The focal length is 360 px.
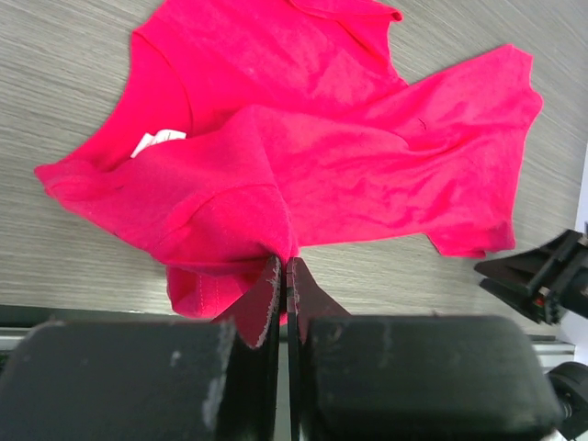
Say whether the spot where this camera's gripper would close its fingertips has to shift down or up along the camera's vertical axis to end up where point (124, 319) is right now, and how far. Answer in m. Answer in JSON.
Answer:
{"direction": "down", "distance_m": 0.059}

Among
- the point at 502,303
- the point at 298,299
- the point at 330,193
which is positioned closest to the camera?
the point at 298,299

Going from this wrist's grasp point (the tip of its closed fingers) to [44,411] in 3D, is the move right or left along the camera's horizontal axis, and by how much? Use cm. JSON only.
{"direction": "left", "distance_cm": 1.7}

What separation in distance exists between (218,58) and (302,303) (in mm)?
278

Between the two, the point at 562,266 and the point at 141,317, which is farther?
the point at 562,266

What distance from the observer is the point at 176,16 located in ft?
0.949

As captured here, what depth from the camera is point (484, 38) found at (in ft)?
1.674

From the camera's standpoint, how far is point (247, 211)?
0.147 metres

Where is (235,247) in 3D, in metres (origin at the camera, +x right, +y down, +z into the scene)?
(-0.024, 0.010, 0.148)

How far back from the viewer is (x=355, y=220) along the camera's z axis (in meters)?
0.395

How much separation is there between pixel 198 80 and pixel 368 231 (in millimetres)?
233

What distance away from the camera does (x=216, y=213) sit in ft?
0.493

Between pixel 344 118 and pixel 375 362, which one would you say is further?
pixel 344 118

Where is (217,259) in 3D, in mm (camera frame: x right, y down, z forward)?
(-33, 16, 155)

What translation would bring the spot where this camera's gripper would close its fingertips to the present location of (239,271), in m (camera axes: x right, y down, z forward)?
(-0.021, 0.003, 0.006)

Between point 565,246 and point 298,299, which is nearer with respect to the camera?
point 298,299

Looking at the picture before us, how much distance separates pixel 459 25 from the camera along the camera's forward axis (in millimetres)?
480

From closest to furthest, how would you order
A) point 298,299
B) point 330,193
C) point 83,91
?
point 298,299 → point 83,91 → point 330,193

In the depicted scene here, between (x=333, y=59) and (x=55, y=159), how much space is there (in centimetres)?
27.2

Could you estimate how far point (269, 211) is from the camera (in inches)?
5.78

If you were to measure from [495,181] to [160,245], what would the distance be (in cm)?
52.4

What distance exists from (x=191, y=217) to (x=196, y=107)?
0.567 ft

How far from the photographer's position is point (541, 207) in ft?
2.019

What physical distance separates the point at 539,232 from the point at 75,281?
26.87 inches

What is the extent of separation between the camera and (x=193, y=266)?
157 mm

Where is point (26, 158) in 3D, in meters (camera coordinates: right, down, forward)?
(-0.187, -0.044, 0.248)

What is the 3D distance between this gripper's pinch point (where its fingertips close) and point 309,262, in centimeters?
22.6
